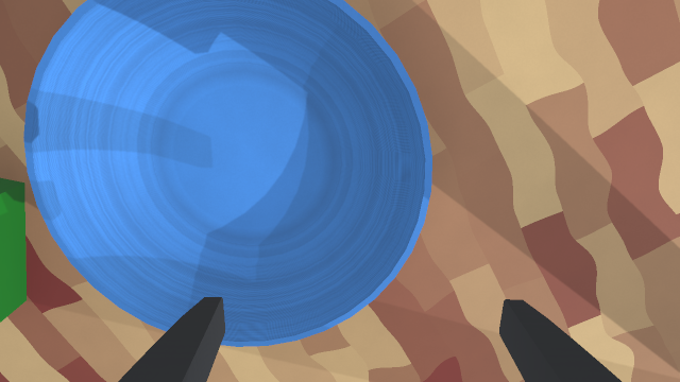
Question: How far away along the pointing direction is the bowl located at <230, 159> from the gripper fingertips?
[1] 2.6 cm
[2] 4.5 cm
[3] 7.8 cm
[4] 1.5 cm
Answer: 3

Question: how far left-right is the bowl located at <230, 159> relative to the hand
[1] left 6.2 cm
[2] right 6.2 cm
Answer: 1

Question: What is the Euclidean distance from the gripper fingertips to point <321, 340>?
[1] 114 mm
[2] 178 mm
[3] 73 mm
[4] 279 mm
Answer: 1

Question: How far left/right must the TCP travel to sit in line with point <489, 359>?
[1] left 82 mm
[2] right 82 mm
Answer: 2

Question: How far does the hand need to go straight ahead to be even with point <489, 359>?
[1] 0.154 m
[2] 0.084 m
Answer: 2

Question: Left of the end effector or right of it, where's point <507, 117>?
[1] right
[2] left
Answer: 1

